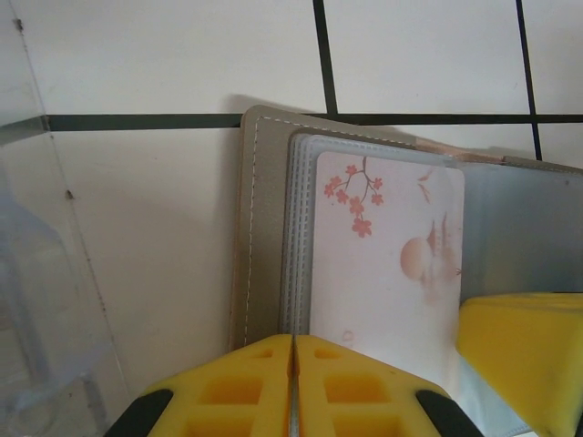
the surface at [118, 66] distance from viewpoint - 9 centimetres
depth reading for the card seen at [383, 265] - 10 centimetres
3D distance between the card seen at [383, 265] and the holder seen at [263, 228] - 4 centimetres
